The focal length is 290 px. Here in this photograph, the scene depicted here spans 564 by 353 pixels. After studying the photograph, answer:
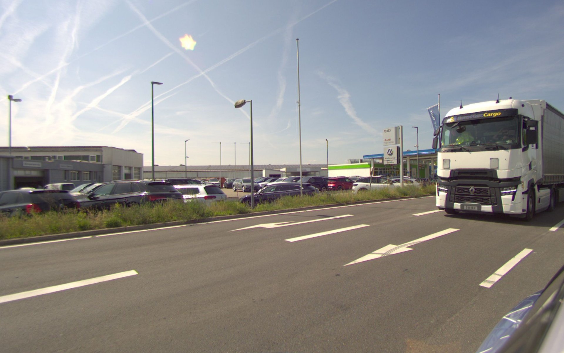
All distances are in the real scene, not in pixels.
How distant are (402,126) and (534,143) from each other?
11.2m

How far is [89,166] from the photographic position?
43651 mm

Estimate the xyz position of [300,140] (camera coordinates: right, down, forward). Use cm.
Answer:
(109, -152, 1414)

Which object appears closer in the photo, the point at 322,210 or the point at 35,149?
the point at 322,210

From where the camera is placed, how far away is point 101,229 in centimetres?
725

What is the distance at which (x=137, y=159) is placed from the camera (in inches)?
2334

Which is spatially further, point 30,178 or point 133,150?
point 133,150

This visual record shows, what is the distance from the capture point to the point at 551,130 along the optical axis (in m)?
10.7

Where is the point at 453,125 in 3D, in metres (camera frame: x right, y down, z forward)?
(5.87, -1.52, 9.74)

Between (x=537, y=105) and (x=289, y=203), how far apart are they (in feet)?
30.2

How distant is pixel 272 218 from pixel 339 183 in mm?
23051

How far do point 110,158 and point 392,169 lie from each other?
2124 inches

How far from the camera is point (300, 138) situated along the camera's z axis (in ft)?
46.4

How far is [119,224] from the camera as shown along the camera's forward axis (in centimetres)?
768

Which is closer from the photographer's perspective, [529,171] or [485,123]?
[529,171]

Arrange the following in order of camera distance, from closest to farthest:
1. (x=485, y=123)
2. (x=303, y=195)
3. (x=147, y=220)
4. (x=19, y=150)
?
(x=147, y=220), (x=485, y=123), (x=303, y=195), (x=19, y=150)

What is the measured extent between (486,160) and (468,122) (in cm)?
155

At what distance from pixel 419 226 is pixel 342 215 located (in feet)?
8.56

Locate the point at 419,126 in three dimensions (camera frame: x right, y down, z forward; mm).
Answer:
(19701, -6283, 40764)

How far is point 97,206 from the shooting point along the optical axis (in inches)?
314

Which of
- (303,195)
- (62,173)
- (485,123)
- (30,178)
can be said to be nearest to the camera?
(485,123)

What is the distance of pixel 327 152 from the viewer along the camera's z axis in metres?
54.8

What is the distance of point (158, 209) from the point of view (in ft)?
28.2
